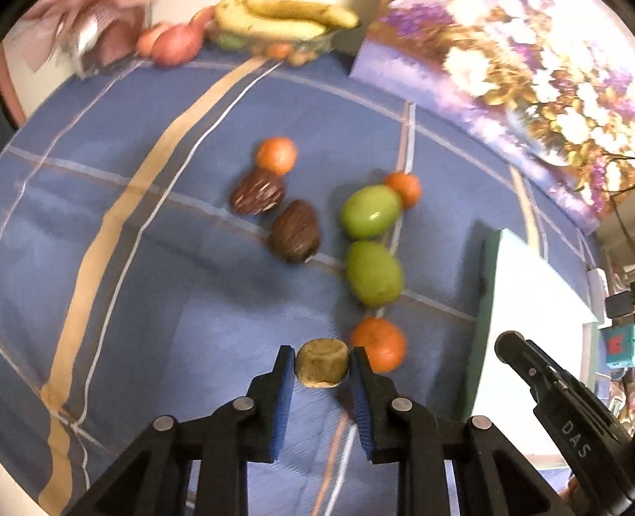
The surface at (109, 262) — depth?
Answer: Roughly 16.6 cm from the viewpoint.
depth from camera for the surface at (285, 290)
Answer: The camera is 18.9 cm from the surface at (285, 290).
Nearer to camera: the surface at (292, 54), or the surface at (387, 159)?
Answer: Looks like the surface at (387, 159).
The surface at (298, 298) and the surface at (507, 134): how much farther off is the second one?
Answer: I'd say 12.2 cm.
Based on this photo, what's the distance between the surface at (285, 290) and the surface at (426, 394)?
Answer: About 13.9 cm apart.
depth from camera for the surface at (426, 394)
Answer: Its depth is about 17.9 cm.
how far away is the surface at (387, 159) from the surface at (507, 134)
Answer: I get 25.0 cm.
If I drew a straight line from the surface at (298, 298) to the surface at (109, 262), how long would it be?
Answer: It comes to 15.7 cm.
